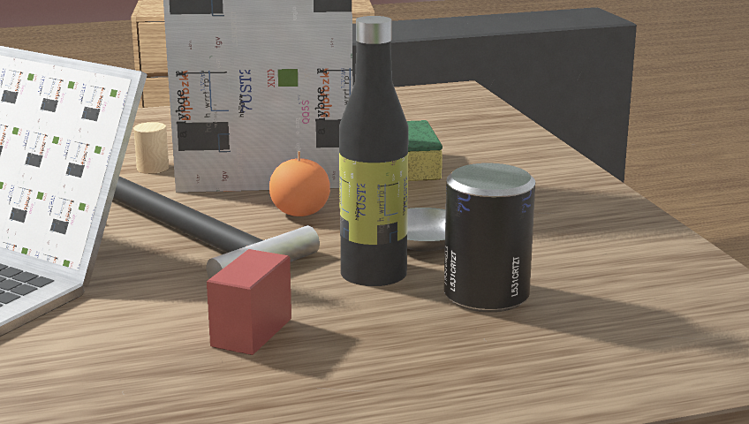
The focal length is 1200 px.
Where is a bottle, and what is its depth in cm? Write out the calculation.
Position in the image: (374, 165)
Opposite edges: (373, 16), (373, 285)
Apparent size = 285 - 16 = 269 px
Physical size: about 23.5 cm
Distance = focal length * physical size / apparent size = 1200 * 23.5 / 269 = 104.8 cm
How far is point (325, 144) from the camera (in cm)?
126.7
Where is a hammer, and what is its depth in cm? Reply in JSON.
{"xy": [213, 228], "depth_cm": 112.1}
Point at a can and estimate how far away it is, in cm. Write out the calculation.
Position in the image: (488, 237)
Opposite edges: (487, 312), (491, 163)
Apparent size = sqrt((491 - 487)^2 + (312 - 163)^2) = 149 px
Physical size: about 12.6 cm
Distance = focal length * physical size / apparent size = 1200 * 12.6 / 149 = 101.5 cm
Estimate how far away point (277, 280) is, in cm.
95.8
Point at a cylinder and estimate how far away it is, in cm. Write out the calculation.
Position in the image: (151, 147)
Opposite edges: (149, 122), (153, 173)
Apparent size = sqrt((153 - 149)^2 + (173 - 122)^2) = 51 px
Physical size: about 5.7 cm
Distance = focal length * physical size / apparent size = 1200 * 5.7 / 51 = 134.1 cm
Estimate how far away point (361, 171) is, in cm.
101.8
